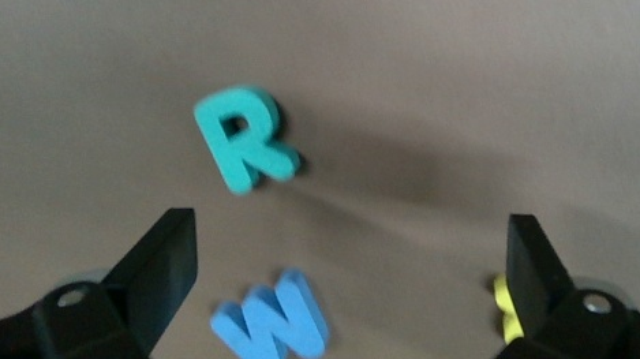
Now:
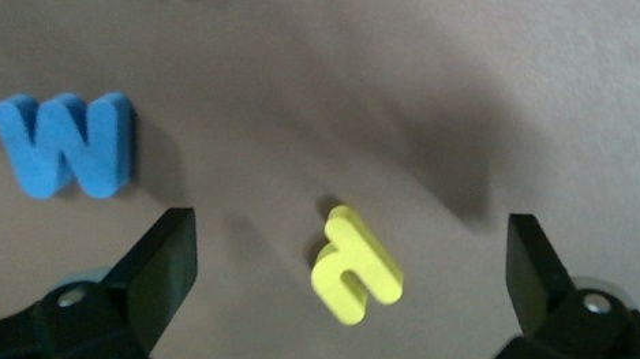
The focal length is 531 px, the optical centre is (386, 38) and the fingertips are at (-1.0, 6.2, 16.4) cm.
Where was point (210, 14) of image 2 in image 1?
[325, 180]
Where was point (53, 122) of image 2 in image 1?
[256, 314]
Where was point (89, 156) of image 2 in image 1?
[293, 329]
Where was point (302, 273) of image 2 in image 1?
[492, 343]
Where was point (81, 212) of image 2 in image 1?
out of view
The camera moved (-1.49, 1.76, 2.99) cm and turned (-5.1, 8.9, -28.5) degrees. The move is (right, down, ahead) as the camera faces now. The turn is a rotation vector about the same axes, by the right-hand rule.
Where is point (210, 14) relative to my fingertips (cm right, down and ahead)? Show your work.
Match in image 1: (325, 180)
Lens distortion: small
With the camera's turn undone = (325, 180) rotated by (5.1, -8.9, 28.5) degrees = (193, 69)
Shift in y = 69 - 14 = 55 px
Pixels from centre = 69 - 38 = 31 px
Depth = (focal length × move down - pixels from centre × move ahead) / shift = (531 × 1.76 - 31 × 2.99) / 55 = (934.56 - 92.69) / 55 = 841.87 / 55 = 15.3 cm
Right of the camera = (x - centre x) × depth / focal length = (210 - 386) × 15.3 / 531 = -5.1 cm
Down from the camera = (y - centre y) × depth / focal length = (14 - 38) × 15.3 / 531 = -0.7 cm
From the fingertips = (right, down, depth) - fingertips = (-5.1, -0.7, 15.3) - (-1.0, 6.2, 16.4) = (-4.1, -6.9, -1.1) cm
Between the fingers? no
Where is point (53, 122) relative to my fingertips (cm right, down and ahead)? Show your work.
Match in image 1: (256, 314)
Lens distortion: small
With the camera's turn undone = (256, 314) rotated by (5.1, -8.9, 28.5) degrees = (63, 158)
Shift in y = 158 - 122 = 36 px
Pixels from centre = 158 - 38 = 120 px
Depth = (focal length × move down - pixels from centre × move ahead) / shift = (531 × 1.76 - 120 × 2.99) / 36 = (934.56 - 358.8) / 36 = 575.76 / 36 = 16.0 cm
Right of the camera = (x - centre x) × depth / focal length = (53 - 386) × 16.0 / 531 = -10.0 cm
Down from the camera = (y - centre y) × depth / focal length = (122 - 38) × 16.0 / 531 = 2.5 cm
From the fingertips = (right, down, depth) - fingertips = (-10.0, 2.5, 16.0) - (-1.0, 6.2, 16.4) = (-9.0, -3.7, -0.4) cm
Between the fingers? no
